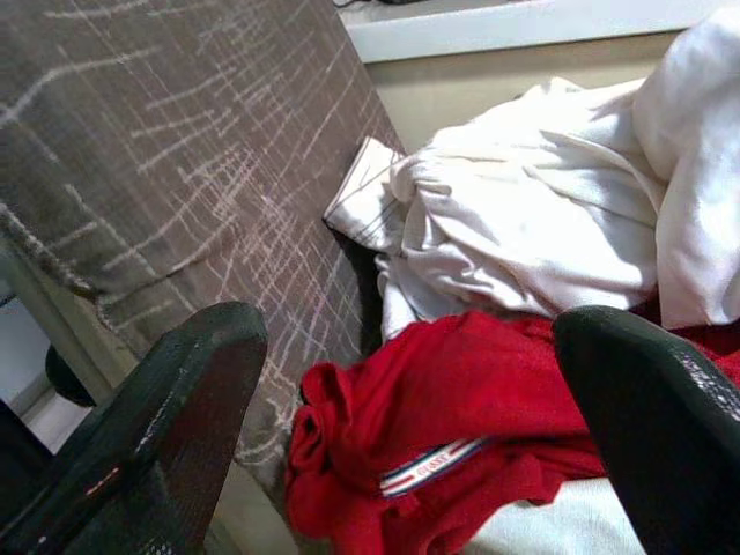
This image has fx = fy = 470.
Relative to the camera, the surface at (286,118) sits at a depth of 0.338 meters.
Of the two, the surface at (399,242) and the surface at (579,165), the one nearest the camera is the surface at (579,165).
Measured point to point, the surface at (286,118) and the surface at (579,165) are 0.202 meters apart.
The surface at (191,143) lies at roughly 0.244 meters from the camera.
